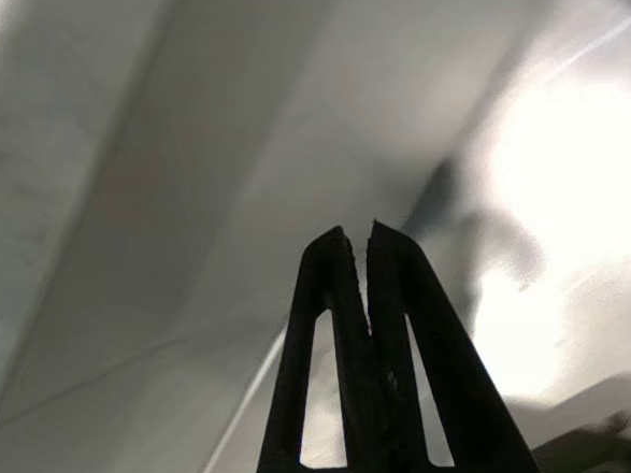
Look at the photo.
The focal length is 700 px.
The glossy floor @ (593, 173) is how far from the camera?
[1] 0.904 m
[2] 0.470 m
1
how far away is the point at (610, 430) from the camera in this shot
[1] 0.915 m
[2] 0.440 m
1
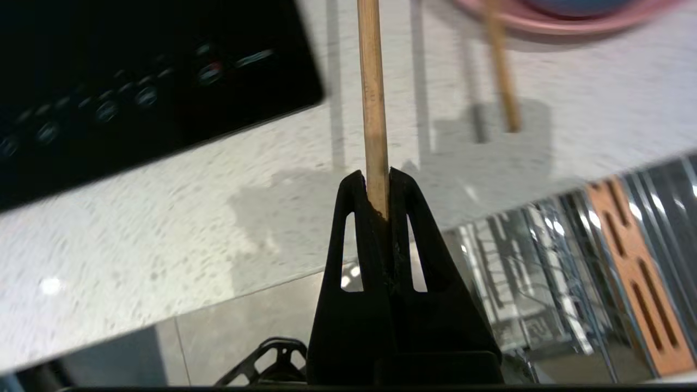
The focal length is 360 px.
The point at (556, 90) is how far from the camera?
[1] 0.390 m
[2] 0.209 m
2
how far away is the pink plate @ (544, 22) from the camera in this shot
[1] 0.204 m
[2] 0.099 m
[3] 0.143 m
1
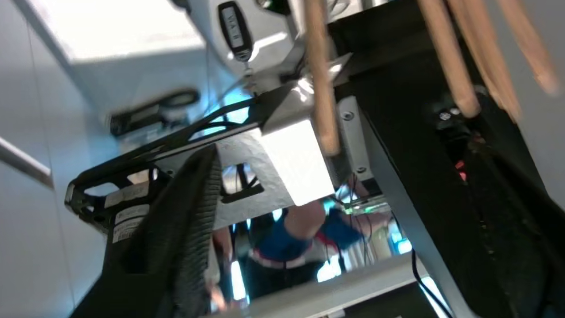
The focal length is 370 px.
The point at (344, 122) is how far from the camera?
[1] 0.795 m
[2] 0.075 m
[3] 0.362 m
[4] 0.165 m
3
how far away is the point at (53, 275) from the camera in this shot
[1] 0.576 m
[2] 1.027 m
[3] 0.323 m
1
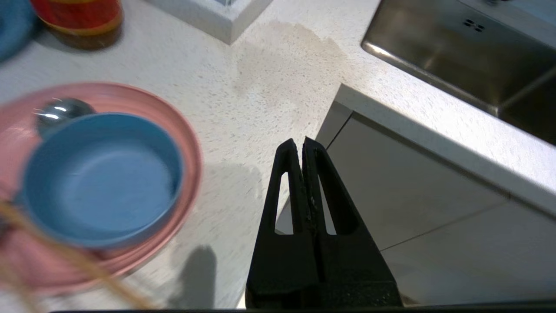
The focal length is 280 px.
The pale-blue bowl @ (99, 183) is how far from the camera?
[1] 0.440 m
[2] 0.260 m
2
how far away is the pink plate @ (191, 143) from the camera in this shot
[1] 0.635 m
[2] 0.141 m
[3] 0.299 m
3
